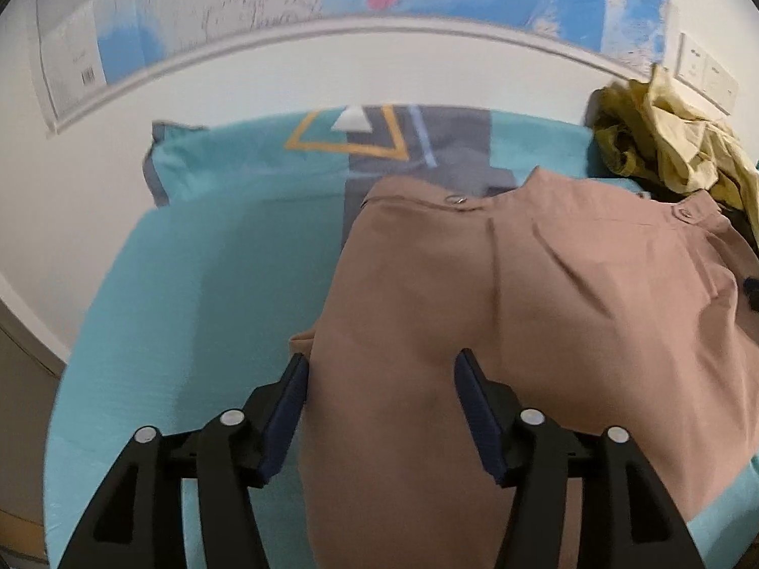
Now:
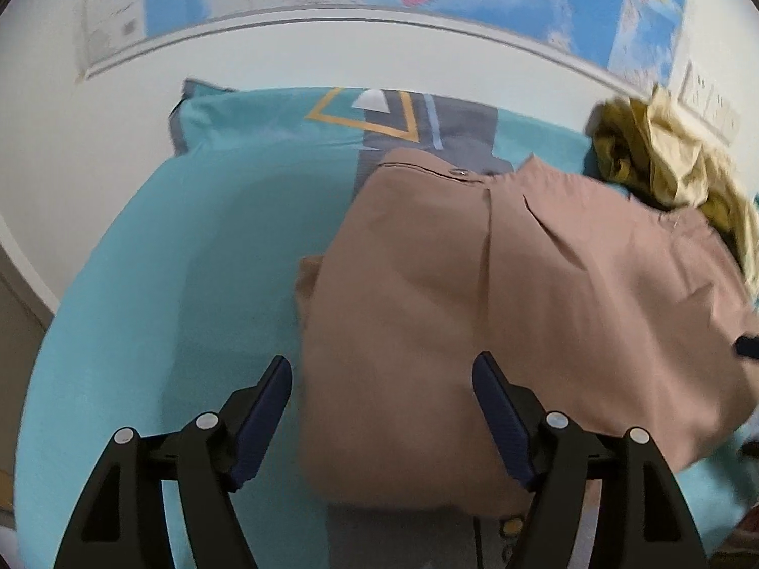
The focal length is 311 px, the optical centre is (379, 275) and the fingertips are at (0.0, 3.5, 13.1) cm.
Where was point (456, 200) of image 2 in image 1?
[456, 235]
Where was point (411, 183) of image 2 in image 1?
[403, 220]
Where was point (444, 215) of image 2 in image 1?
[445, 255]
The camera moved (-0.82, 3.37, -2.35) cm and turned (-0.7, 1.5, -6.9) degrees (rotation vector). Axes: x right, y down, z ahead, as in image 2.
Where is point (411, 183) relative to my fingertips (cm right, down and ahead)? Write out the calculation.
In image 1: (403, 220)
Lens distortion: too large to triangulate
Depth by eye: about 20.8 cm
Right of the camera: about 2.3 cm
Down from the camera: about -6.4 cm
From the fingertips = (right, down, depth) - fingertips = (2.3, -6.4, 20.8) - (0.0, 3.5, 13.1) = (2.3, -9.9, 7.7) cm
If I closed now, would that point be between the fingertips? no
